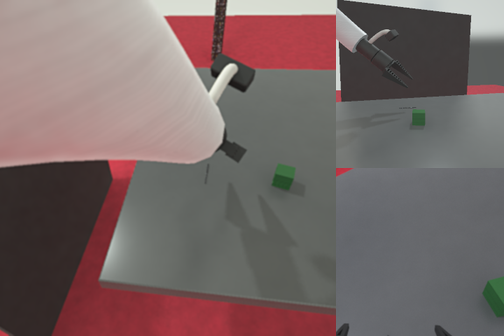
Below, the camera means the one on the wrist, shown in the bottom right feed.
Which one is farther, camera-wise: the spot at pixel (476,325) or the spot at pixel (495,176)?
the spot at pixel (495,176)
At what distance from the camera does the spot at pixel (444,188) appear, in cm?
roughly 43.4 cm
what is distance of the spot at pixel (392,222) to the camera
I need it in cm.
roughly 37.1 cm
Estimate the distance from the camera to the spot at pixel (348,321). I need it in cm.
roughly 23.3 cm
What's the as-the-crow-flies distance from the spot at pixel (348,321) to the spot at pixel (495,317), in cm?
roughly 19.9 cm
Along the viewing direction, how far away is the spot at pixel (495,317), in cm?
roughly 23.5 cm
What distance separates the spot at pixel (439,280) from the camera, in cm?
roughly 27.2 cm
